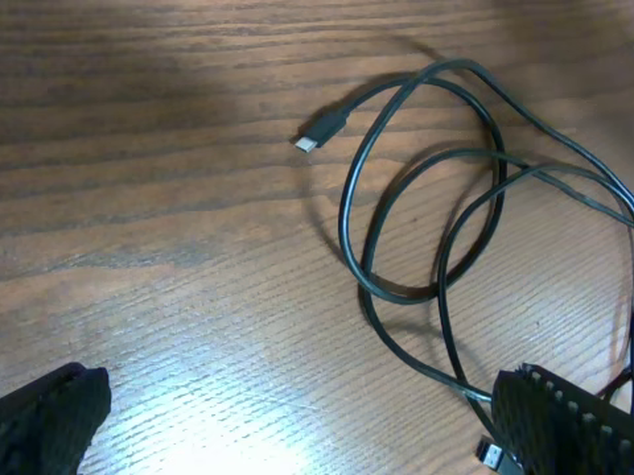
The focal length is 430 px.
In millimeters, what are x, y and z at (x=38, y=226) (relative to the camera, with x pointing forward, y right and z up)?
(153, -102, 4)

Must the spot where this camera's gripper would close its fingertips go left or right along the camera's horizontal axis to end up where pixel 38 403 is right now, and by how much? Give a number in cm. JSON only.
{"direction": "left", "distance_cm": 4.7}

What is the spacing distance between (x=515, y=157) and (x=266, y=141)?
0.166m

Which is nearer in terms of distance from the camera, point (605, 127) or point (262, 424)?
point (262, 424)

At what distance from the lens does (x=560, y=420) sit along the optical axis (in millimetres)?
80

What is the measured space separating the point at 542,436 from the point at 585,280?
0.268 m

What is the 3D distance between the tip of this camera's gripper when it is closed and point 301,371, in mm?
111

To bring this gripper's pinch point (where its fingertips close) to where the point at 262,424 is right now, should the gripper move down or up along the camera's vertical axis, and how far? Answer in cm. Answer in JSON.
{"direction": "down", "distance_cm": 5.0}

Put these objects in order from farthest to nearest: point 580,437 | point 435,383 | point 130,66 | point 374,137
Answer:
point 435,383
point 374,137
point 130,66
point 580,437

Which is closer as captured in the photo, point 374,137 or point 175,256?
point 175,256

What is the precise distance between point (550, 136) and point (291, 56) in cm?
19.3

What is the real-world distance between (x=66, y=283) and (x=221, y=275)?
59 mm

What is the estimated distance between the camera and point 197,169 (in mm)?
180

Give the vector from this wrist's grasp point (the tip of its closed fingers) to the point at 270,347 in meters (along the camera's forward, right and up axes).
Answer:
(0.099, -0.018, -0.016)

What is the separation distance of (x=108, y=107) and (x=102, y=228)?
4.8 centimetres

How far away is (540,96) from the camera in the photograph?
289 mm

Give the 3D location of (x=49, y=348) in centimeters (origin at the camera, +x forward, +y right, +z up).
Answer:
(15.3, -9.8, -4.1)

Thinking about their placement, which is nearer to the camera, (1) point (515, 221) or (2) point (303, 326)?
(2) point (303, 326)

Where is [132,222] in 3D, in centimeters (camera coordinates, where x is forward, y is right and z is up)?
(16.8, -7.3, 0.6)

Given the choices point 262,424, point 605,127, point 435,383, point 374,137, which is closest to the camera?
point 262,424

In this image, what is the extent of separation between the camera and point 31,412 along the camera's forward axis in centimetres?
7.3

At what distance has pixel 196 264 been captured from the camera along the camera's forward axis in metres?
0.180

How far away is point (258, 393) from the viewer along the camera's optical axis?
191 millimetres

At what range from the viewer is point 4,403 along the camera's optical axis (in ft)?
0.231

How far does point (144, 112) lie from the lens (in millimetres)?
171

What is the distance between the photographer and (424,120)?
0.789 feet

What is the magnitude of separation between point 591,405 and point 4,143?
0.186 m
